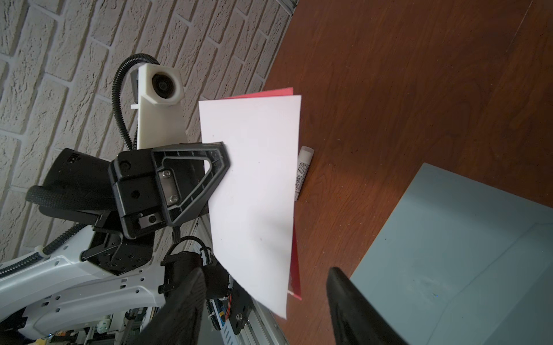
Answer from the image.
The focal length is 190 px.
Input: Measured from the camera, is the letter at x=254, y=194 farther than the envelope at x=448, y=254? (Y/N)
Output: N.
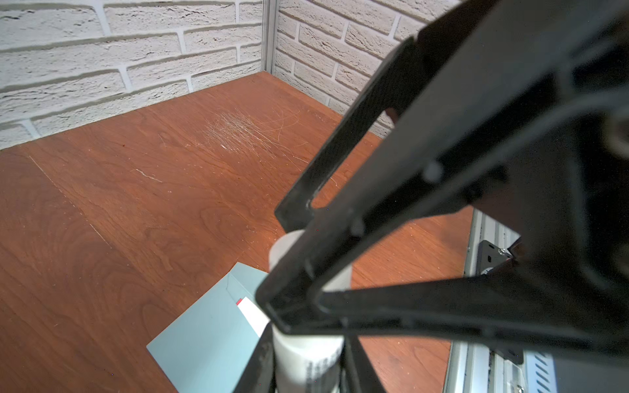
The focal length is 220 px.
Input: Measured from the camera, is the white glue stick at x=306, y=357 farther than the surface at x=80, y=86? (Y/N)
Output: N.
